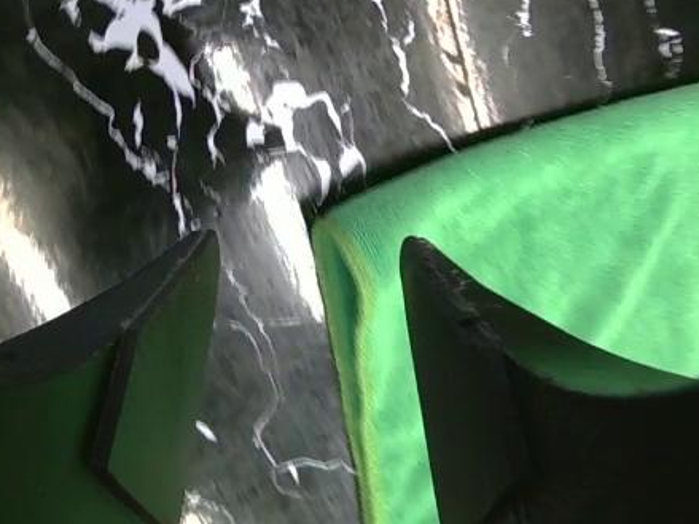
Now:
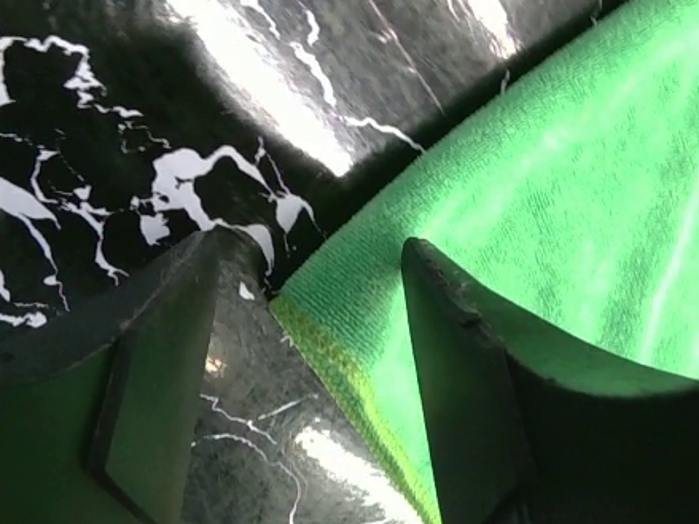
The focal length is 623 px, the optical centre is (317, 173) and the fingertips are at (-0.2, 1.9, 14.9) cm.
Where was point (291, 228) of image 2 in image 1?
[347, 175]
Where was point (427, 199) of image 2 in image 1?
[454, 181]
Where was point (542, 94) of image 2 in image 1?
[553, 137]
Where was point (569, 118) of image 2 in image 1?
[567, 164]
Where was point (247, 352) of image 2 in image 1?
[281, 261]
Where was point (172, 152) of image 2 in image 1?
[289, 83]
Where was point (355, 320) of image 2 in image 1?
[375, 252]
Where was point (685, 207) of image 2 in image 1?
[634, 277]
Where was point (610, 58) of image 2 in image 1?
[608, 129]
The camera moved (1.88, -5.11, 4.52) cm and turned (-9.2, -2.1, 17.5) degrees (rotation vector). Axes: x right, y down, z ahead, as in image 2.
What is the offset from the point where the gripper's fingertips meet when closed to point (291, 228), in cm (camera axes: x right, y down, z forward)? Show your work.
In image 1: (347, 175)
Lens distortion: small
With the camera's turn undone = (347, 175) rotated by (9.2, 2.1, -17.5) degrees = (354, 63)
Parallax in y = 63 - 228 = -165 px
Pixels from centre = 63 - 173 = -110 px
Depth = (focal length · move down - pixels from centre · move ahead) / parallax = (623 · (-5.11) - (-110) · 4.52) / (-165) = (-3183.53 - (-497.2)) / (-165) = -2686.33 / (-165) = 16.3 cm
Right of the camera = (x - centre x) · depth / focal length = (291 - 317) · 16.3 / 623 = -0.7 cm
Down from the camera = (y - centre y) · depth / focal length = (228 - 173) · 16.3 / 623 = 1.4 cm
Offset = (right, down, depth) - fingertips = (-0.7, 1.4, 16.3) - (-0.2, 1.9, 14.9) = (-0.5, -0.5, 1.4) cm
Would the fingertips close on that exact spot? maybe
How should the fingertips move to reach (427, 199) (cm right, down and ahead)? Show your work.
In image 1: (454, 181)
Lens distortion: small
With the camera's turn undone = (454, 181) rotated by (9.2, 2.1, -17.5) degrees = (461, 35)
Parallax in y = 35 - 199 = -164 px
Pixels from centre = 35 - 173 = -138 px
Depth = (focal length · move down - pixels from centre · move ahead) / parallax = (623 · (-5.11) - (-138) · 4.52) / (-164) = (-3183.53 - (-623.76)) / (-164) = -2559.77 / (-164) = 15.6 cm
Right of the camera = (x - centre x) · depth / focal length = (427 - 317) · 15.6 / 623 = 2.8 cm
Down from the camera = (y - centre y) · depth / focal length = (199 - 173) · 15.6 / 623 = 0.7 cm
Offset = (right, down, depth) - fingertips = (2.8, 0.7, 15.6) - (-0.2, 1.9, 14.9) = (3.0, -1.2, 0.7) cm
Would the fingertips close on that exact spot? maybe
